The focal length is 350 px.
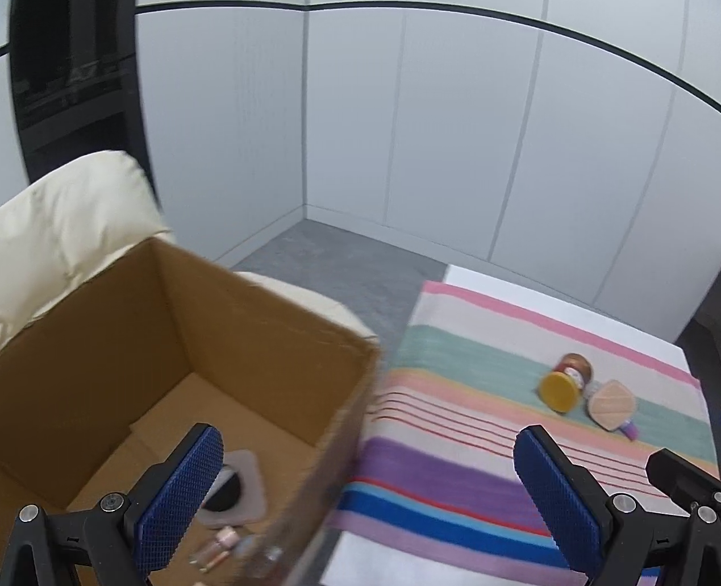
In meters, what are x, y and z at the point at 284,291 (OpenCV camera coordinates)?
(-0.093, -0.002, 0.426)

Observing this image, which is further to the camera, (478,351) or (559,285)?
(559,285)

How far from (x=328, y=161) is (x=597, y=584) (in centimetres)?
157.5

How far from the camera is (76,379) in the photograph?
0.265 m

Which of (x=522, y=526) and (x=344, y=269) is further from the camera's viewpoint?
(x=344, y=269)

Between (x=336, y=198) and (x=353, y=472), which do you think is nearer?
(x=353, y=472)

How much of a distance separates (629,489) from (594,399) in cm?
13.6

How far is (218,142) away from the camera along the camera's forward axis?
1.062 meters

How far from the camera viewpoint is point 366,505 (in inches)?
11.55

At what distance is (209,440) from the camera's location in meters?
0.094

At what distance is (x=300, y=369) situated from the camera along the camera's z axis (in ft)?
0.993

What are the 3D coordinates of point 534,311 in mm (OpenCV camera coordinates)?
(295, 26, 539)

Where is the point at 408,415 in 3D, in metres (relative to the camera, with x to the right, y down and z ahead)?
(0.055, 0.139, 0.377)

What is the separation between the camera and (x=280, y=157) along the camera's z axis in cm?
137.2

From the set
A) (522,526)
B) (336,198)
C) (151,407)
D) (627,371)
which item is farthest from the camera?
(336,198)

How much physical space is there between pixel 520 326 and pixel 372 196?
42.35 inches

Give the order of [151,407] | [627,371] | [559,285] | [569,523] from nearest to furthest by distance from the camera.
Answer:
[569,523] < [151,407] < [627,371] < [559,285]

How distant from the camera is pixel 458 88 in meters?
1.028

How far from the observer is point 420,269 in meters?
1.411

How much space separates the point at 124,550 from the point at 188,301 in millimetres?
338

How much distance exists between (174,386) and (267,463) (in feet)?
0.568

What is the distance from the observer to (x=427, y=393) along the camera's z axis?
0.403 meters

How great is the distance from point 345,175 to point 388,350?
813 millimetres
